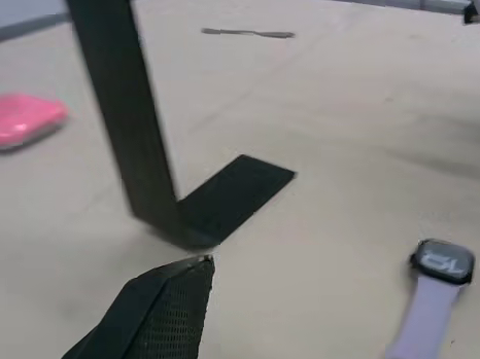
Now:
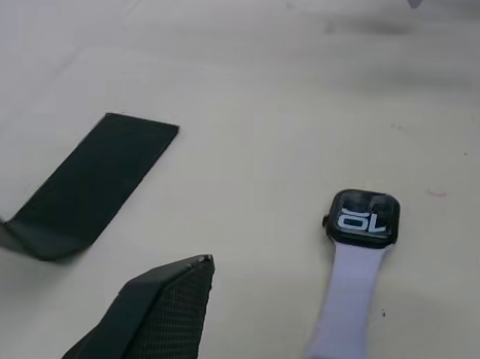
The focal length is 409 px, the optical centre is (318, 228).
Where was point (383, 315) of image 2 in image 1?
[452, 342]
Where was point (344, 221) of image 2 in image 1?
[427, 260]
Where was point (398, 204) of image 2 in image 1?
[473, 256]
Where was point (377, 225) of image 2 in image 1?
[455, 268]
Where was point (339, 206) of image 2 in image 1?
[424, 249]
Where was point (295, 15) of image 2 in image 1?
[399, 106]
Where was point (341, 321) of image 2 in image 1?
[417, 338]
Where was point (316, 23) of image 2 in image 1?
[416, 114]
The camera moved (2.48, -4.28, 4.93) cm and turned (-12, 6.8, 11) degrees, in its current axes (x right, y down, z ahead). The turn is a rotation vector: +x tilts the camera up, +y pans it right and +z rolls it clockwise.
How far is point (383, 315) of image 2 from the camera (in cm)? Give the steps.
Same point in image 1: (452, 342)
Lens distortion: small
With the camera's turn undone = (452, 342) rotated by (12, -6.8, -11) degrees = (407, 231)
Parallax in y = 231 - 315 = -84 px
Pixels from centre = 231 - 228 = 3 px
Depth = (focal length * move down - pixels from centre * move ahead) / parallax = (409 * (-4.28) - 3 * 4.93) / (-84) = (-1750.52 - 14.79) / (-84) = -1765.31 / (-84) = 21.0 cm
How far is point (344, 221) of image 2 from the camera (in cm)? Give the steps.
Same point in image 1: (427, 260)
Lens distortion: small
With the camera's turn undone = (427, 260) rotated by (12, -6.8, -11) degrees = (373, 158)
Parallax in y = 158 - 221 = -63 px
Pixels from centre = 158 - 228 = -70 px
Depth = (focal length * move down - pixels from centre * move ahead) / parallax = (409 * (-4.28) - (-70) * 4.93) / (-63) = (-1750.52 - (-345.1)) / (-63) = -1405.42 / (-63) = 22.3 cm
